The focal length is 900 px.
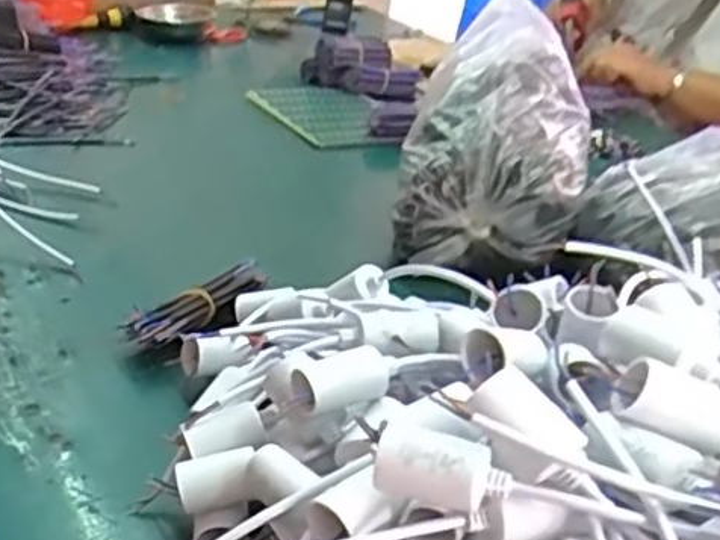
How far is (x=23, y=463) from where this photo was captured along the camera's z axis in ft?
1.653

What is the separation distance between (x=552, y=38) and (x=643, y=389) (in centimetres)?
57.2

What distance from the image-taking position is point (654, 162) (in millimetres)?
860

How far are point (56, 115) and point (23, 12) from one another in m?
0.203

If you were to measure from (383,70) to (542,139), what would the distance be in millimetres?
581

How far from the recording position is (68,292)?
70.3cm

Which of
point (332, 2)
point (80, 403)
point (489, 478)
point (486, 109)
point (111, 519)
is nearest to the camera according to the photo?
point (489, 478)

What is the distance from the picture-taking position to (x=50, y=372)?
0.593 meters

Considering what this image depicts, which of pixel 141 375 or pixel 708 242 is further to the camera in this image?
pixel 708 242

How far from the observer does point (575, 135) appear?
852 millimetres

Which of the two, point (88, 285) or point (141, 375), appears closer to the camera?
point (141, 375)

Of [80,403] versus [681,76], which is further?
[681,76]

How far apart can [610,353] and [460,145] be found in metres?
0.360

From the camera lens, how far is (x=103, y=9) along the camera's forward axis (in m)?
1.487

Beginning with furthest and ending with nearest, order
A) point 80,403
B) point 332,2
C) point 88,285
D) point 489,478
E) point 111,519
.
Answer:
point 332,2
point 88,285
point 80,403
point 111,519
point 489,478

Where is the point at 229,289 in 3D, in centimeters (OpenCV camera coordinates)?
(-10.3, 1.5, 70.2)

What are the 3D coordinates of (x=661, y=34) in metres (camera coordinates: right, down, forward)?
(0.460, -0.365, 1.578)

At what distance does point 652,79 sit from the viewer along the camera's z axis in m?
1.503

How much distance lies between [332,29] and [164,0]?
1.174ft

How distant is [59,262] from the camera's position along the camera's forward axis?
0.742 m

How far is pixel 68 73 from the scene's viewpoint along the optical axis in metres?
1.139

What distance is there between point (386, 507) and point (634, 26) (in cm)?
136.8

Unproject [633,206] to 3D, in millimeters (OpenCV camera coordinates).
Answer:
(220, -50, 811)
